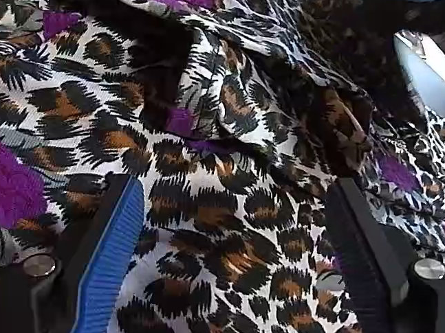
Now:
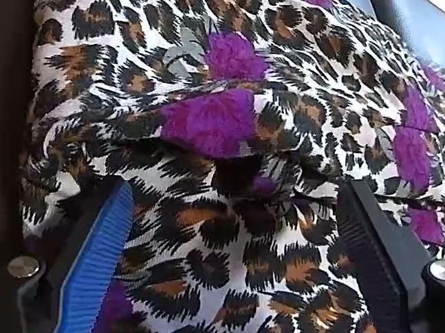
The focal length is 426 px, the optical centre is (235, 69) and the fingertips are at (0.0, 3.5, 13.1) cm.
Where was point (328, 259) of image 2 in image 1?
[245, 209]
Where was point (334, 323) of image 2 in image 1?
[248, 270]
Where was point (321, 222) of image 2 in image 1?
[242, 173]
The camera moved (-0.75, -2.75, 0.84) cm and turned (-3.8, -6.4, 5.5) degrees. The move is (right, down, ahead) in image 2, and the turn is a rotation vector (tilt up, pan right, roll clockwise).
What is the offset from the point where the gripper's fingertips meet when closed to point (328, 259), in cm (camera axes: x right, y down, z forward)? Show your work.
Match in image 1: (245, 209)
Lens distortion: too large to triangulate
Depth ≈ 13.5 cm
Right of the camera ≈ 3.2 cm
Down from the camera ≈ 6.6 cm
From the fingertips = (right, down, depth) - fingertips = (3.2, 6.6, 13.5) - (0.0, 3.5, 13.1) = (3.2, 3.1, 0.4) cm
Would closing now pinch that exact spot? no
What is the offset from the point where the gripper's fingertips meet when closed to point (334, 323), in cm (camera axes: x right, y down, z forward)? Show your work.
Match in image 1: (248, 270)
Lens distortion: too large to triangulate
Depth ≈ 11.8 cm
Right of the camera ≈ 3.2 cm
Down from the camera ≈ 8.3 cm
From the fingertips = (right, down, depth) - fingertips = (3.2, 8.3, 11.8) - (0.0, 3.5, 13.1) = (3.2, 4.8, -1.3) cm
Would closing now pinch that exact spot? no
